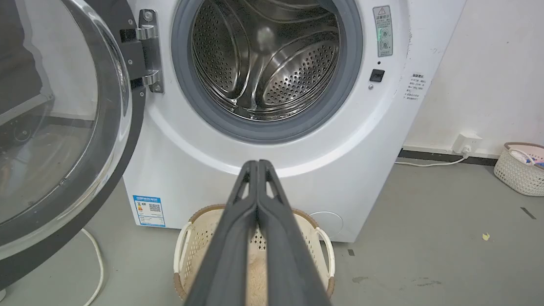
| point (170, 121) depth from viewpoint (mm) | 486 |
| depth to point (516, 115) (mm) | 1059 |
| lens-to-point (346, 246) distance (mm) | 703 |
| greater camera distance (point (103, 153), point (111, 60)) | point (103, 153) |
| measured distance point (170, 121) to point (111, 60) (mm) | 238 |
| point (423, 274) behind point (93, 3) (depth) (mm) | 375 |
